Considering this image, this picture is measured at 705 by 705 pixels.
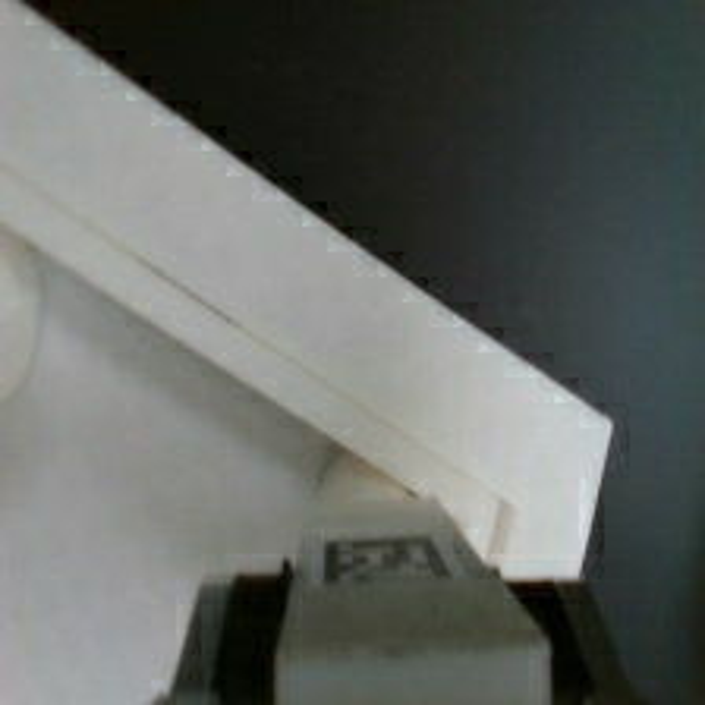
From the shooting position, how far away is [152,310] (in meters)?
0.111

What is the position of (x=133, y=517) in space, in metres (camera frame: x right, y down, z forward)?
(-0.064, 0.027, 0.142)

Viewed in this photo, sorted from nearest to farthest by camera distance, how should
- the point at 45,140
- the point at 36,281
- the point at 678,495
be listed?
the point at 45,140
the point at 36,281
the point at 678,495

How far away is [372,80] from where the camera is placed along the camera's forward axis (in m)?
0.140

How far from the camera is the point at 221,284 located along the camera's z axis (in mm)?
112

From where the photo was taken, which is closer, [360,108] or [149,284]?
[149,284]

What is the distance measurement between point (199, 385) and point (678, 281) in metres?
0.143

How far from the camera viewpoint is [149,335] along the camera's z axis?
0.138m

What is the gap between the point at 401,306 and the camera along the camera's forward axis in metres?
0.115

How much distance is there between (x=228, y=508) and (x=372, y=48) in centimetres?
8.4

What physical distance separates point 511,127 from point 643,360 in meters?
0.058

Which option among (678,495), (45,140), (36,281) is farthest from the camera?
(678,495)

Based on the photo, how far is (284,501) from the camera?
144mm

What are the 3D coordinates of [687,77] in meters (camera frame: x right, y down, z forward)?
(0.098, -0.045, 0.147)

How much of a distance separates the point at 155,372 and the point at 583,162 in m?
0.128

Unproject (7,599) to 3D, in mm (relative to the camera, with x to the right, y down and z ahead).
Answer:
(-100, 40, 141)

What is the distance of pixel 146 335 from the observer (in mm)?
138

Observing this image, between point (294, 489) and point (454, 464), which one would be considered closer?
point (454, 464)

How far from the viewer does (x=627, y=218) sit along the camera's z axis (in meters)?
0.149

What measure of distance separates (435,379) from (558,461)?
1.28 inches

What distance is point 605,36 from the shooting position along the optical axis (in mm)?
145

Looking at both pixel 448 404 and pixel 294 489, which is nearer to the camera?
pixel 448 404

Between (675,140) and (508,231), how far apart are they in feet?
0.172
